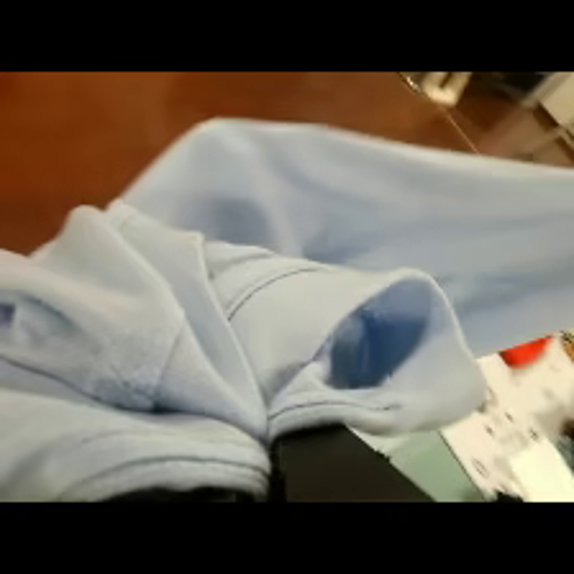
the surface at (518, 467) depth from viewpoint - 110.4 cm.
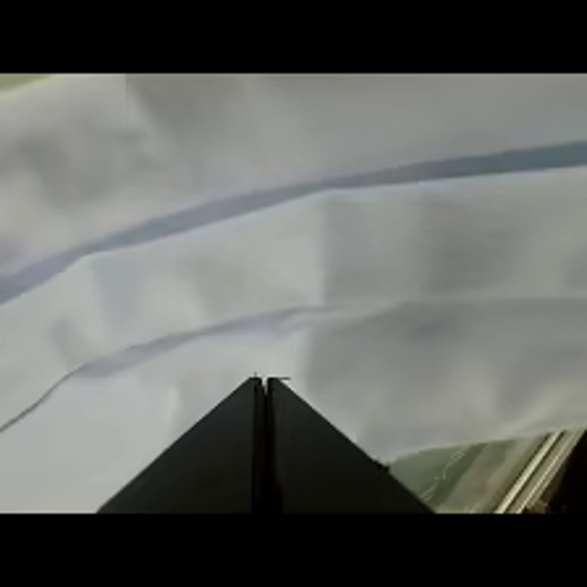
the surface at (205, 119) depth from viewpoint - 24.1 cm.
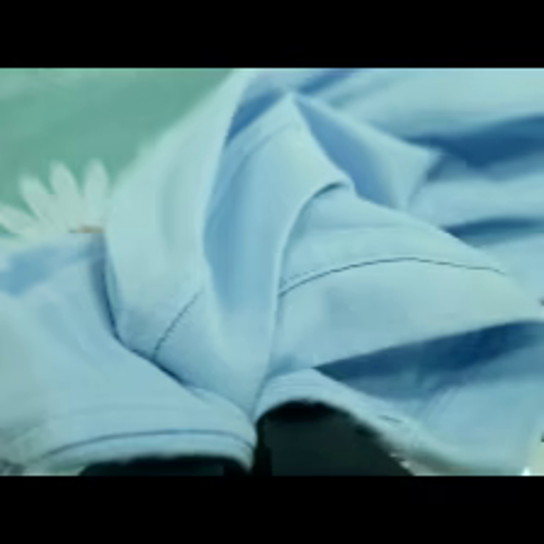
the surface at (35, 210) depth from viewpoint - 32.7 cm.
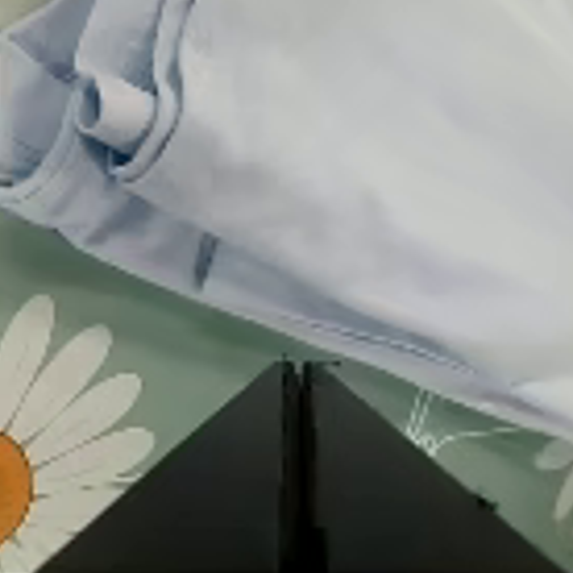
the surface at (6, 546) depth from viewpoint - 29.1 cm.
